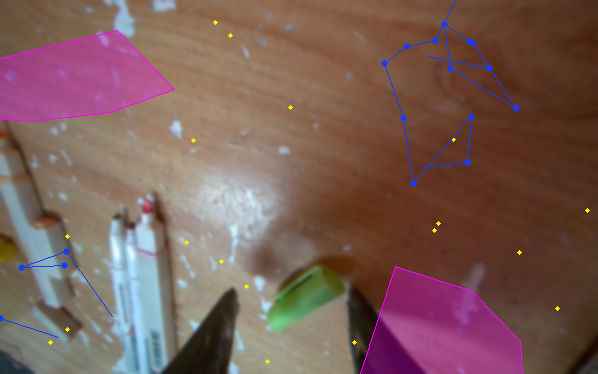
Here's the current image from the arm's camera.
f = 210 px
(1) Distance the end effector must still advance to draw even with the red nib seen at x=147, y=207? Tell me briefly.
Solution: That'd be 1.1 inches.
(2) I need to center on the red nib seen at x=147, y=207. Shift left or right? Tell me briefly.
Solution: Looks like left.
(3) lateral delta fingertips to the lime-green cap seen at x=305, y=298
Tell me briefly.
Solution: Approximately 0.3 inches to the right.
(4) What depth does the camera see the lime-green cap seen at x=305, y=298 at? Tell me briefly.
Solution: 3.6 inches, roughly.
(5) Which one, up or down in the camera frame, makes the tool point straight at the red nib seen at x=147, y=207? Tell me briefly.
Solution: Up, in its own frame.
